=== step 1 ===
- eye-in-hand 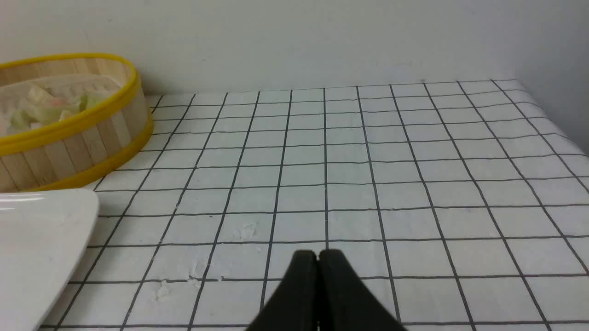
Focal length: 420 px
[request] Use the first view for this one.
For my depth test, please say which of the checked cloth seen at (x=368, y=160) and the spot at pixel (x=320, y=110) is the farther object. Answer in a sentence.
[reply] Between the checked cloth seen at (x=368, y=160) and the spot at pixel (x=320, y=110), the object deeper in the scene is the spot at pixel (x=320, y=110).
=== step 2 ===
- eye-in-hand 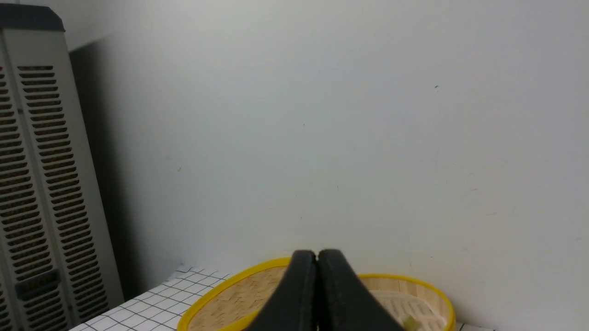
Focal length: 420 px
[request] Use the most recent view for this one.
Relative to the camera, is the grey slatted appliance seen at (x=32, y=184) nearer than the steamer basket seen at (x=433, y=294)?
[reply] no
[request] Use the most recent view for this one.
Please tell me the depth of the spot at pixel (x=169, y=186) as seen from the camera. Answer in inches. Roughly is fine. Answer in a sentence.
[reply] Seen from the camera, the spot at pixel (x=169, y=186) lies at a depth of 45 inches.
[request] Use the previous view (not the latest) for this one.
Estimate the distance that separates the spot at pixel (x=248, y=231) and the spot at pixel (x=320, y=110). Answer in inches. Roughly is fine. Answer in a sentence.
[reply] In the real scene, the spot at pixel (x=248, y=231) and the spot at pixel (x=320, y=110) are separated by 9 inches, point to point.
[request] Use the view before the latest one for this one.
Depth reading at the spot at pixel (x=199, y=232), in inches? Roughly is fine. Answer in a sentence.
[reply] The spot at pixel (x=199, y=232) is at a depth of 14 inches.
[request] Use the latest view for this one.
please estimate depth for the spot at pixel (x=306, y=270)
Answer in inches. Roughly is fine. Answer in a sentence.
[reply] The z-distance from the camera to the spot at pixel (x=306, y=270) is 4 inches.
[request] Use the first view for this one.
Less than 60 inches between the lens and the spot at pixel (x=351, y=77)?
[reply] yes
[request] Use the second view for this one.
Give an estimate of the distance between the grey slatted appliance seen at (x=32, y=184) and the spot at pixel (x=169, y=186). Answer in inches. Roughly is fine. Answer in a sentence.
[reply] Taking depth into account, the grey slatted appliance seen at (x=32, y=184) and the spot at pixel (x=169, y=186) are 13 inches apart.
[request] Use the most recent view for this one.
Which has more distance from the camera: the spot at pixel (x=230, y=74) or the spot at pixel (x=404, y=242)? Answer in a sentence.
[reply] Of the spot at pixel (x=404, y=242) and the spot at pixel (x=230, y=74), the one with the larger depth is the spot at pixel (x=230, y=74).
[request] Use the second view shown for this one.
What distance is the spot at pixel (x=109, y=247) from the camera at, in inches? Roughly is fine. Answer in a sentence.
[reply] The z-distance from the camera to the spot at pixel (x=109, y=247) is 49 inches.
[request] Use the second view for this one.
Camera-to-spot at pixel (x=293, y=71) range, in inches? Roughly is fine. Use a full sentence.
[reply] The distance between the camera and the spot at pixel (x=293, y=71) comes out to 31 inches.
